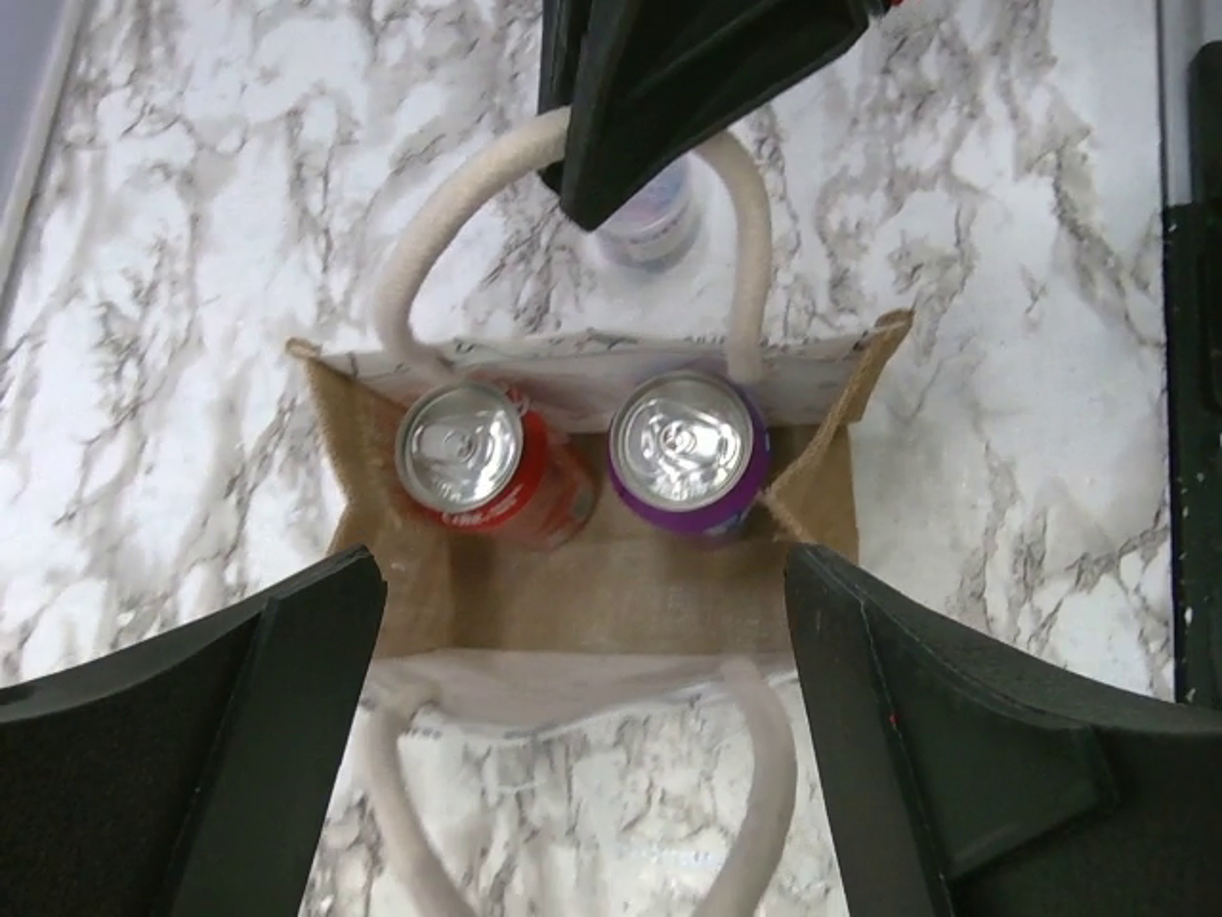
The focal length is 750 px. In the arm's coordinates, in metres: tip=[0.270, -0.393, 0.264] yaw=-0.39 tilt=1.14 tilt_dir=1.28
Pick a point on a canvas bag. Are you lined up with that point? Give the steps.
Canvas bag: pixel (516, 640)
Where the gripper would land, going straight down: (700, 622)
Gap right in the picture ~ -0.097 m
Gap up in the picture ~ -0.008 m
Picture right, in the arm's axes = (cos(yaw), sin(yaw)) = (cos(-0.39), sin(-0.39)) = (0.925, -0.380)
Picture up, in the arm's axes = (-sin(yaw), cos(yaw)) = (0.380, 0.925)
Move = gap right * picture right + gap up * picture up = -0.097 * (0.925, -0.380) + (-0.008) * (0.380, 0.925) = (-0.093, 0.029) m
Target = tip + move = (0.270, -0.393) + (-0.093, 0.029) = (0.177, -0.364) m
Distance to move = sqrt((-0.093)**2 + 0.029**2) = 0.097 m
Lined up (within 0.02 m)? 0.097 >= 0.02, so no
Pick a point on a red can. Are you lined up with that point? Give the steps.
Red can: pixel (485, 467)
Where the gripper would land, going straight down: (700, 622)
Gap right in the picture ~ -0.072 m
Gap up in the picture ~ 0.057 m
Picture right, in the arm's axes = (cos(yaw), sin(yaw)) = (cos(-0.39), sin(-0.39)) = (0.925, -0.380)
Picture up, in the arm's axes = (-sin(yaw), cos(yaw)) = (0.380, 0.925)
Move = gap right * picture right + gap up * picture up = -0.072 * (0.925, -0.380) + 0.057 * (0.380, 0.925) = (-0.045, 0.080) m
Target = tip + move = (0.270, -0.393) + (-0.045, 0.080) = (0.225, -0.313) m
Distance to move = sqrt((-0.045)**2 + 0.080**2) = 0.092 m
Lined up (within 0.02 m)? 0.092 >= 0.02, so no
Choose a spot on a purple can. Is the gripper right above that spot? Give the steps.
Purple can: pixel (690, 449)
Where the gripper would land, going straight down: (700, 622)
Gap right in the picture ~ 0.009 m
Gap up in the picture ~ 0.059 m
Picture right, in the arm's axes = (cos(yaw), sin(yaw)) = (cos(-0.39), sin(-0.39)) = (0.925, -0.380)
Picture up, in the arm's axes = (-sin(yaw), cos(yaw)) = (0.380, 0.925)
Move = gap right * picture right + gap up * picture up = 0.009 * (0.925, -0.380) + 0.059 * (0.380, 0.925) = (0.031, 0.051) m
Target = tip + move = (0.270, -0.393) + (0.031, 0.051) = (0.301, -0.342) m
Distance to move = sqrt(0.031**2 + 0.051**2) = 0.060 m
Lined up (within 0.02 m)? 0.060 >= 0.02, so no
